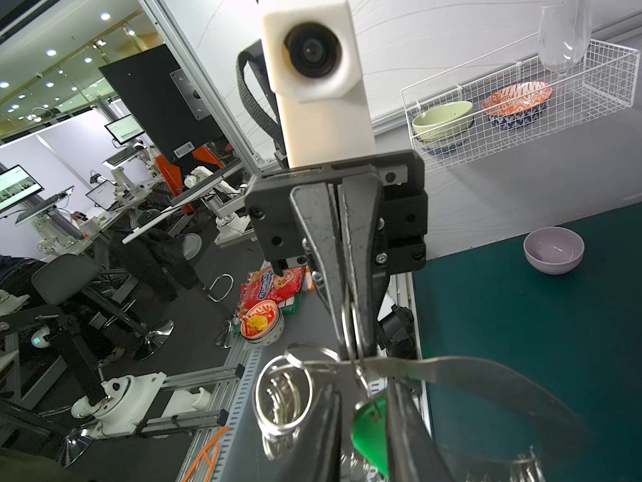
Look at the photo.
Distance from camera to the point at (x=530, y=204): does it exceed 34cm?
Yes
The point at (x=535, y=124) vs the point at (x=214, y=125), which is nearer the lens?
The point at (x=535, y=124)
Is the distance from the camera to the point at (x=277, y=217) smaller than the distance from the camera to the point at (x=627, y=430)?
Yes
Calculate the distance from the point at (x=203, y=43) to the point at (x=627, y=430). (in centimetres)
102.4cm
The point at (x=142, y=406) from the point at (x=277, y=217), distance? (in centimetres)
98.1cm
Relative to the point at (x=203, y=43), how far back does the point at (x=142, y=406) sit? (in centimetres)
24.9cm
